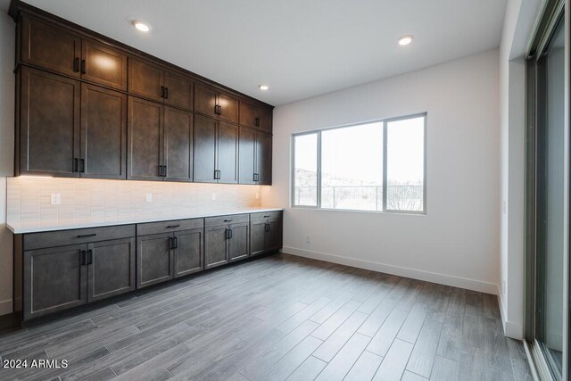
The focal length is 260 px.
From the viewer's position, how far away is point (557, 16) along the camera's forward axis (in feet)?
4.69

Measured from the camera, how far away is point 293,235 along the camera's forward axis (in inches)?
192

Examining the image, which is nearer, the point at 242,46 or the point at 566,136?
the point at 566,136

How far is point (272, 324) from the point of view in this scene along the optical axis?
91.2 inches

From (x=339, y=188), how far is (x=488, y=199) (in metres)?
2.03

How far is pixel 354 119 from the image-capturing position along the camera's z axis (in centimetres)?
412

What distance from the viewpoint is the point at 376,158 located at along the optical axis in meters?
4.00

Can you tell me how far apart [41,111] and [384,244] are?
4307 millimetres

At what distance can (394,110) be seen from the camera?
12.2 feet

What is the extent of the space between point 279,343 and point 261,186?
12.0 ft

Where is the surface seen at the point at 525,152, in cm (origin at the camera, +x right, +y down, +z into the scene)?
(190, -30, 202)

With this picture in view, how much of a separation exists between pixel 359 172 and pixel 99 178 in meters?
3.53

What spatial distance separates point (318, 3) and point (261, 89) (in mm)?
2135

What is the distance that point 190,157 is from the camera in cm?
374

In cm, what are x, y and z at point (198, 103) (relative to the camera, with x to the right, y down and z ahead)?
(-130, -130, 384)

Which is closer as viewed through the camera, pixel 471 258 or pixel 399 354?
pixel 399 354

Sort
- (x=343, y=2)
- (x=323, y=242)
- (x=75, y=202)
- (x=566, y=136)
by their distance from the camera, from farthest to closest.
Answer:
(x=323, y=242), (x=75, y=202), (x=343, y=2), (x=566, y=136)

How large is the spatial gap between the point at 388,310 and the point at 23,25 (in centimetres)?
439

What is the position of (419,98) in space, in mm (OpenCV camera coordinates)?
(1838, -1258, 3508)

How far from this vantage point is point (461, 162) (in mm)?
3189

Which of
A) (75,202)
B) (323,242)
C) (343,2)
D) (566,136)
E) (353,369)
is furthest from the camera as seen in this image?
(323,242)

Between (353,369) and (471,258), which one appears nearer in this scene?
(353,369)

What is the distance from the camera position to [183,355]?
1874 millimetres
